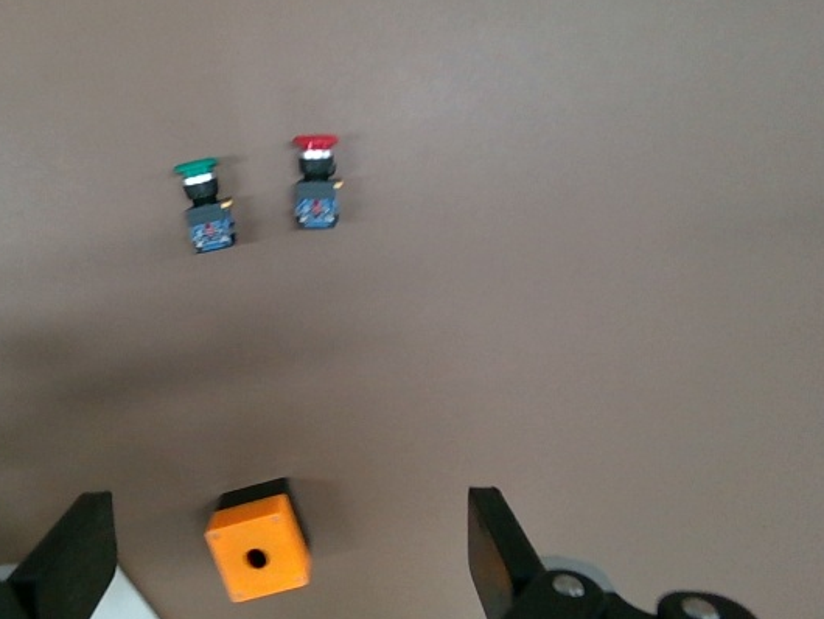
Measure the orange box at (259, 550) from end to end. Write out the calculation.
Real span: about 10.0 cm
Endpoints: (239, 490), (274, 593)
Span in pixels = sqrt((274 - 239)^2 + (593 - 490)^2) = 109 px
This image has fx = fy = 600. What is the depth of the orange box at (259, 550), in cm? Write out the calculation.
Distance = focal length * real span / span in pixels = 600 * 10.0 / 109 = 55.0 cm
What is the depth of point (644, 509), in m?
0.594
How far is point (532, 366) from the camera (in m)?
0.567
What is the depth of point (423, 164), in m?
0.530
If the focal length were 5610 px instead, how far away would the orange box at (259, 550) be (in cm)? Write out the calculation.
Distance = focal length * real span / span in pixels = 5610 * 10.0 / 109 = 514.7 cm
